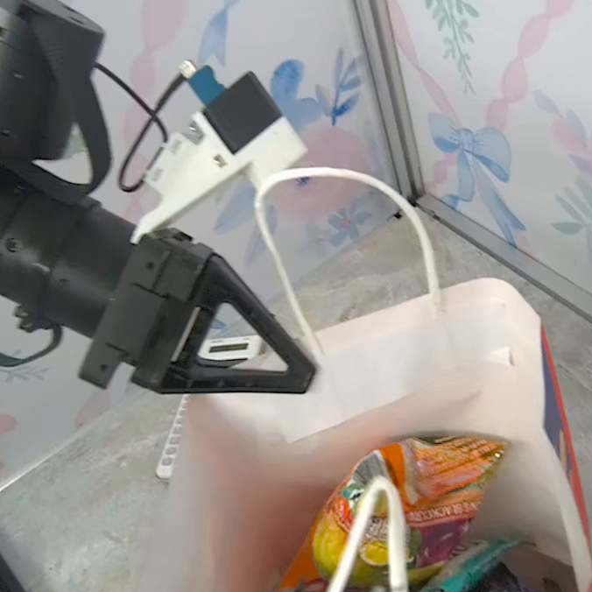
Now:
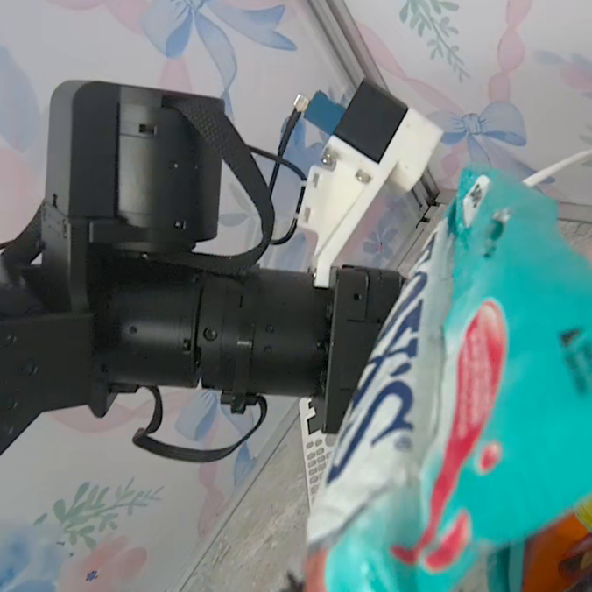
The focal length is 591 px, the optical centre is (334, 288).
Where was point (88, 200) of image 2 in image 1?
moved
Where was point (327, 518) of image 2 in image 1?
moved
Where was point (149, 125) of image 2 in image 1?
moved
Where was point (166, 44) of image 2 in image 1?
out of view
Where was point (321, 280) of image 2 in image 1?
moved
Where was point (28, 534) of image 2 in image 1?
out of view
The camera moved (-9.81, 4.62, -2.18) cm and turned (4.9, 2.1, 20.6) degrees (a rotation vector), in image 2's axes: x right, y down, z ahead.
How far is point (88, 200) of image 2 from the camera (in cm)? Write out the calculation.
Same point in image 1: it moved, so can't triangulate
Depth by eye ~ 22.4 cm
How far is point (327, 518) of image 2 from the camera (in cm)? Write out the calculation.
Same point in image 1: it moved, so can't triangulate
Depth by eye ~ 7.3 cm
